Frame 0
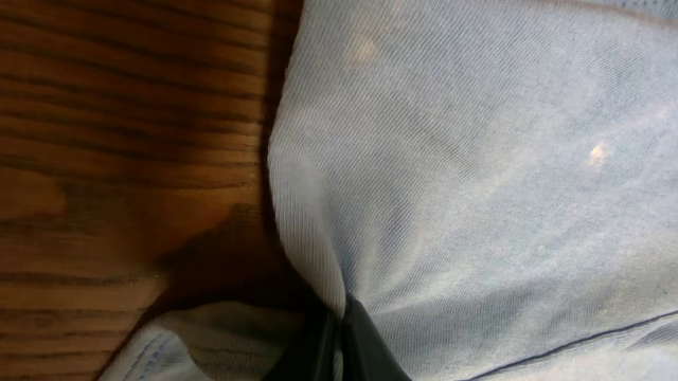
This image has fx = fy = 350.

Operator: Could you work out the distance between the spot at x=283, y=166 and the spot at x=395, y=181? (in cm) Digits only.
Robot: 3.1
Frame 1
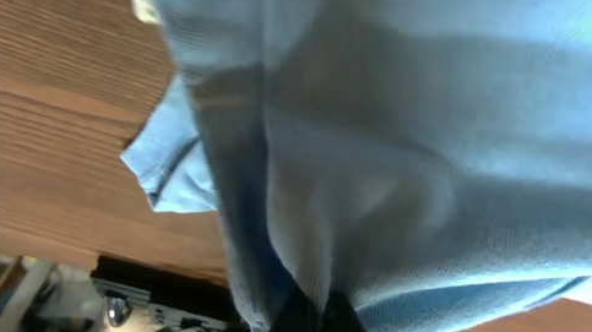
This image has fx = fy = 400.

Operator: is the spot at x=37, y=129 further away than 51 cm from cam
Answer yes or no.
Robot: No
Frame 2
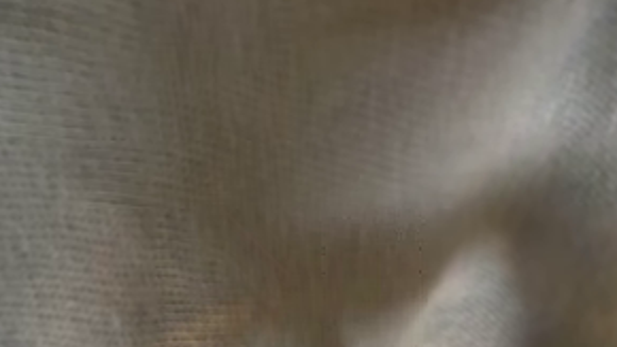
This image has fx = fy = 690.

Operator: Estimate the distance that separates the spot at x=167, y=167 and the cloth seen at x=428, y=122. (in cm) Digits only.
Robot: 2.7
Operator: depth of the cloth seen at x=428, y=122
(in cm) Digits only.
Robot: 6.5
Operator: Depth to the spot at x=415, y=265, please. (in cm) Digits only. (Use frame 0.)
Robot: 10.8
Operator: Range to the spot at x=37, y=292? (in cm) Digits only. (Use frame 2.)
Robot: 8.2
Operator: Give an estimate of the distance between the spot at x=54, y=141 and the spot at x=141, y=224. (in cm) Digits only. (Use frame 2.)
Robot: 1.2
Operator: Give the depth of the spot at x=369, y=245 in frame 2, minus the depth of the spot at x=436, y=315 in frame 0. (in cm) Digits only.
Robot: -4.6
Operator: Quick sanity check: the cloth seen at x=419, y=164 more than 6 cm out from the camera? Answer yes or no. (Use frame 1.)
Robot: Yes
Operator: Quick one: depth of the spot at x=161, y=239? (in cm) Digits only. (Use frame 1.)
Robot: 29.6
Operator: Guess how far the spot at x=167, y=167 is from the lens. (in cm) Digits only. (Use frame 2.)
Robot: 7.3
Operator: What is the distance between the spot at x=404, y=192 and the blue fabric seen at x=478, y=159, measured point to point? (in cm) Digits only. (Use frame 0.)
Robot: 2.5
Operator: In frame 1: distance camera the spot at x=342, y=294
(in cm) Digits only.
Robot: 8.7
